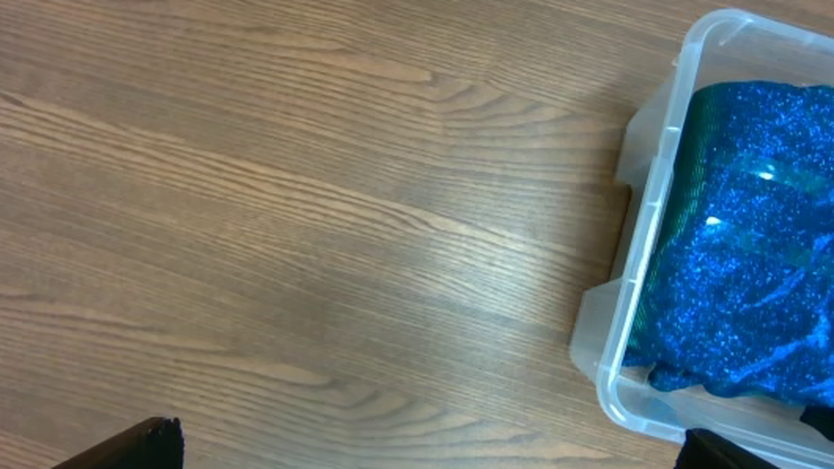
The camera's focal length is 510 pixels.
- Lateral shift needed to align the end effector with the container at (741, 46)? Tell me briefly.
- I'd say 8.2 inches to the right.
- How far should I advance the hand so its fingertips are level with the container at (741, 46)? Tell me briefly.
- 11.7 inches ahead.
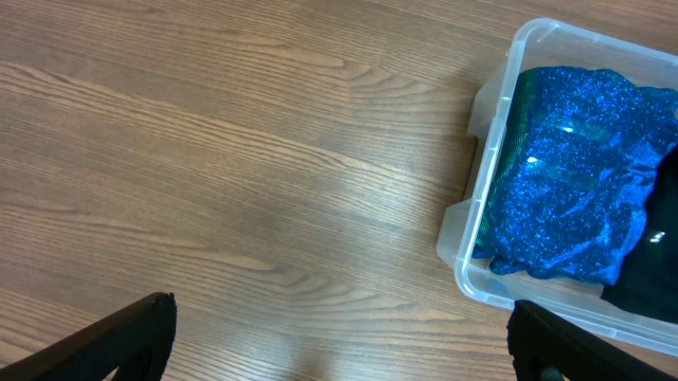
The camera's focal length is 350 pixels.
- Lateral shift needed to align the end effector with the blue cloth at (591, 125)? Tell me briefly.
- I'd say 9.4 inches to the right.
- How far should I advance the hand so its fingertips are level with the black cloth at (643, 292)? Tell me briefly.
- 7.7 inches ahead.
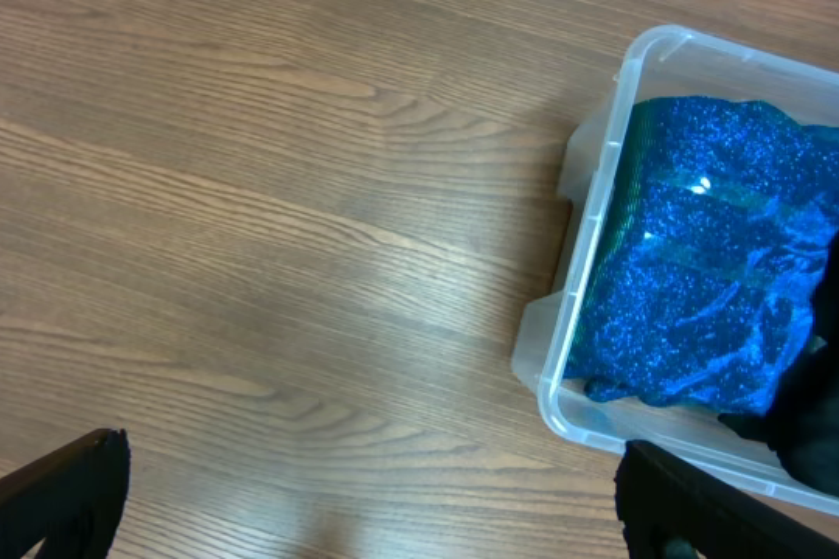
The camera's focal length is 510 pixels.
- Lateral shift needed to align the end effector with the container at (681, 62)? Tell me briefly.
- I'd say 8.2 inches to the right.
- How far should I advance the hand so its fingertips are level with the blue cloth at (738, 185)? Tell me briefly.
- 9.7 inches ahead.
